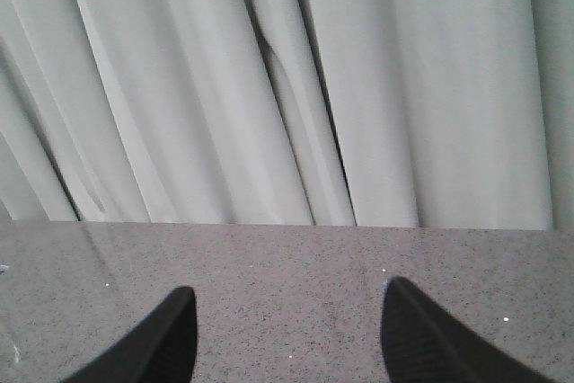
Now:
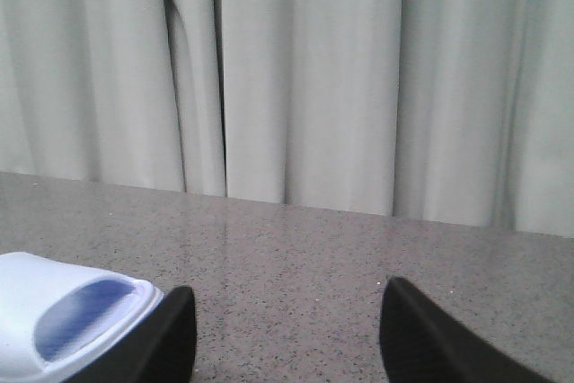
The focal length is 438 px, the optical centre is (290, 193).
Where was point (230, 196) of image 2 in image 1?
[360, 225]
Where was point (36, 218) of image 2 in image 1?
[190, 279]
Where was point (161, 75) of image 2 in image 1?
[270, 117]
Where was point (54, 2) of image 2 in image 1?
[161, 69]
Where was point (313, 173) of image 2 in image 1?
[447, 188]
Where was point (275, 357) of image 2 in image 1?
out of view
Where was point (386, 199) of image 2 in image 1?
[543, 209]
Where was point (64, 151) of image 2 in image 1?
[199, 200]
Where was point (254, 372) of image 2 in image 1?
out of view
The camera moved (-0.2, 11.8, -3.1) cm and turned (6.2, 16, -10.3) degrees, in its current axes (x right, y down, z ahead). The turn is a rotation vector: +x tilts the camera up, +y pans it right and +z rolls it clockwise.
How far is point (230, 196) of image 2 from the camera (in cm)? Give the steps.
Match in image 1: (360, 225)
Lens distortion: small
With the camera's turn undone = (360, 225) rotated by (-6.2, -16, 10.3) degrees = (226, 274)
Parallax in y = 274 − 196 = 78 px
Pixels from centre = 274 − 193 = 81 px
Depth = (focal length × move down − pixels from centre × move ahead) ÷ parallax = (438 × 11.8 − 81 × (-3.1)) ÷ 78 = (5168.4 − (-251.1)) ÷ 78 = 5419.5 ÷ 78 = 69.5 cm
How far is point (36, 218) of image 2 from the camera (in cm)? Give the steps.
Match in image 1: (190, 279)
Lens distortion: small
With the camera's turn undone = (190, 279) rotated by (-6.2, -16, 10.3) degrees = (23, 309)
Parallax in y = 309 − 218 = 91 px
Pixels from centre = 309 − 193 = 116 px
Depth = (focal length × move down − pixels from centre × move ahead) ÷ parallax = (438 × 11.8 − 116 × (-3.1)) ÷ 91 = (5168.4 − (-359.6)) ÷ 91 = 5528 ÷ 91 = 60.7 cm
